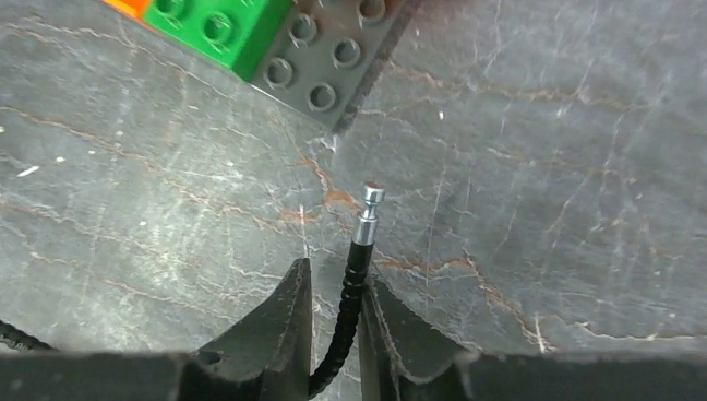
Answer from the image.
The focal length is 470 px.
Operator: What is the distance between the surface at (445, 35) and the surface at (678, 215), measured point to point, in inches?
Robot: 3.9in.
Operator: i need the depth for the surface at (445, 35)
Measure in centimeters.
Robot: 16.2cm.
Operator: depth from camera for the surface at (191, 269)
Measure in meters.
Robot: 0.167m.
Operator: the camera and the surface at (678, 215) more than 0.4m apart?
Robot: No.
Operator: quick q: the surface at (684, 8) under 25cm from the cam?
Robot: Yes.
